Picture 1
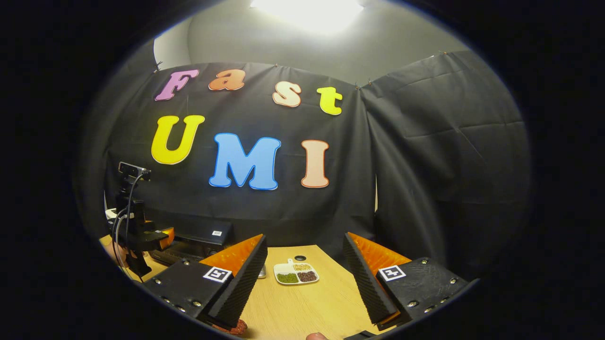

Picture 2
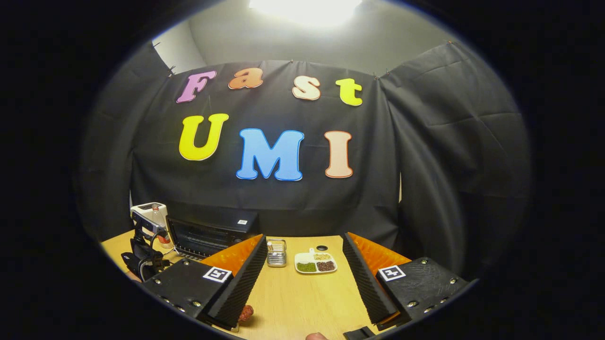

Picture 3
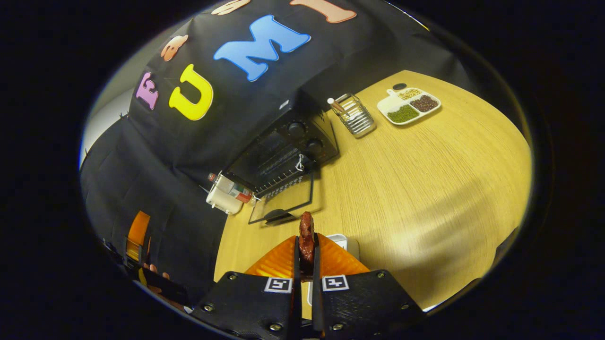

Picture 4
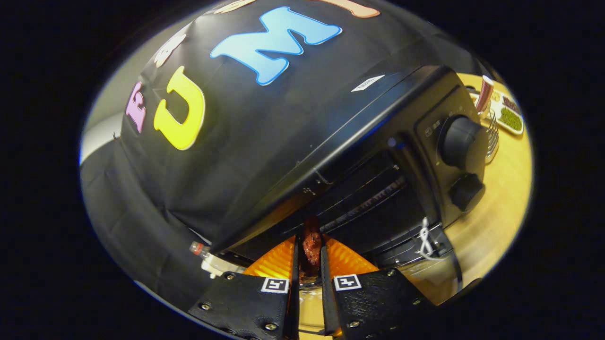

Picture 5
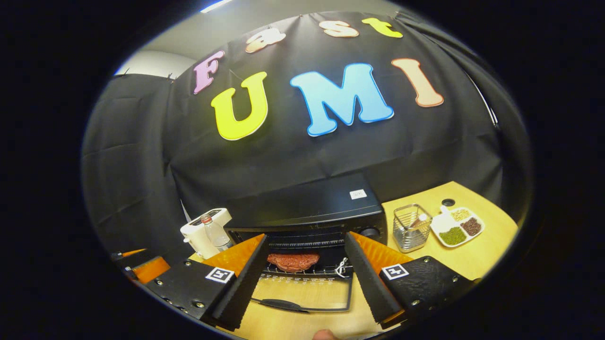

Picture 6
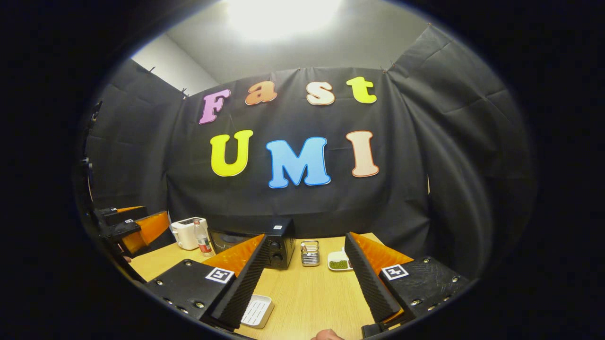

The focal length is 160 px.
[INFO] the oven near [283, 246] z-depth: 0.474 meters
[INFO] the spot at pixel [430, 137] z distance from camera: 0.604 meters
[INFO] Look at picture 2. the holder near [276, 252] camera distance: 0.494 meters
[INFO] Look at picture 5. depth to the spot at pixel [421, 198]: 0.444 meters
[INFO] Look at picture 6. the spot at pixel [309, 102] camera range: 0.881 meters
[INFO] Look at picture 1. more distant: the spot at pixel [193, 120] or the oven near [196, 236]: the spot at pixel [193, 120]
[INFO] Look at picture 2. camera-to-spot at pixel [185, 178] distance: 0.678 meters
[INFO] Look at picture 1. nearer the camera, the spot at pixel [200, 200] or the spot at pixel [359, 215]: the spot at pixel [200, 200]
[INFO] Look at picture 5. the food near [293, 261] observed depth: 0.263 meters
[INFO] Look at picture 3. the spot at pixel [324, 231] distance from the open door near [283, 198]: 0.185 meters
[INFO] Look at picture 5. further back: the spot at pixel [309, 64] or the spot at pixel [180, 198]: the spot at pixel [180, 198]
